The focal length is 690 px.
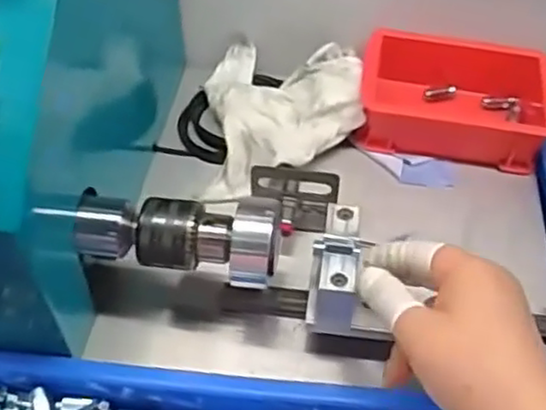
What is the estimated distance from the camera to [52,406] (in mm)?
421

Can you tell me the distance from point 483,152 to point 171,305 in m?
0.264

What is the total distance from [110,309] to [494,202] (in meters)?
0.291

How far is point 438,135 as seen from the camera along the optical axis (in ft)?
1.754

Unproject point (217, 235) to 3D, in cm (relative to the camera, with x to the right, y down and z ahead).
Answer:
(-3.1, 1.6, 40.5)

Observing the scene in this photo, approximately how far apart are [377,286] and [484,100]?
0.280m

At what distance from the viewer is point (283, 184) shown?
0.493 meters

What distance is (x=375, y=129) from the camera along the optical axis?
53.7 centimetres

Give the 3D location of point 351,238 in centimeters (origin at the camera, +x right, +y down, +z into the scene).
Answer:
(4.8, 1.8, 41.0)

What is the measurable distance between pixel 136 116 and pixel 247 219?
0.226 metres

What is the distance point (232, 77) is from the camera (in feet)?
1.904

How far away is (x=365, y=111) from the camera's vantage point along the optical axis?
0.530m

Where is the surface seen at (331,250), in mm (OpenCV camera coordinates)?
(36, 25, 403)

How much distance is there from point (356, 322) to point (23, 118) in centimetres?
21.9

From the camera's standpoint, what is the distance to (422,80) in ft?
1.943

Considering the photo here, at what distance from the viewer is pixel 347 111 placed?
52.8 centimetres

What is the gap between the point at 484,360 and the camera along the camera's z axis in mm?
305
